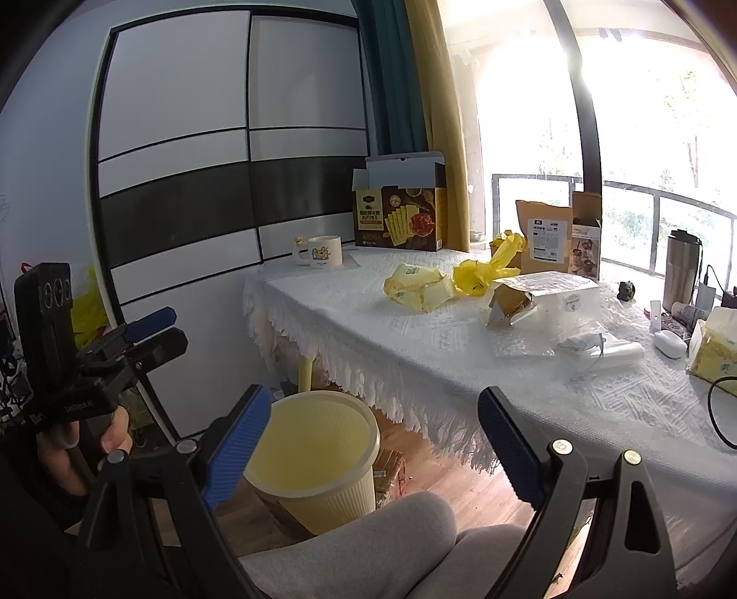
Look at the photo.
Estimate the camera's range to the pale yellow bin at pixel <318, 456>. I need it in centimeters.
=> 46.7 cm
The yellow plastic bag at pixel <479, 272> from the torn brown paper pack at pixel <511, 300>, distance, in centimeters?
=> 14.9 cm
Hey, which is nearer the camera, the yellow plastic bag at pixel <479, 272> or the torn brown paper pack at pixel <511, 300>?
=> The torn brown paper pack
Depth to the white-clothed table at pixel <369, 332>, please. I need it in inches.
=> 16.3 in
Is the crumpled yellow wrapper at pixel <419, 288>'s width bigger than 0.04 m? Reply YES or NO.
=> YES
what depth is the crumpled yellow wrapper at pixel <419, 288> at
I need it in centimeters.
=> 46.3 cm
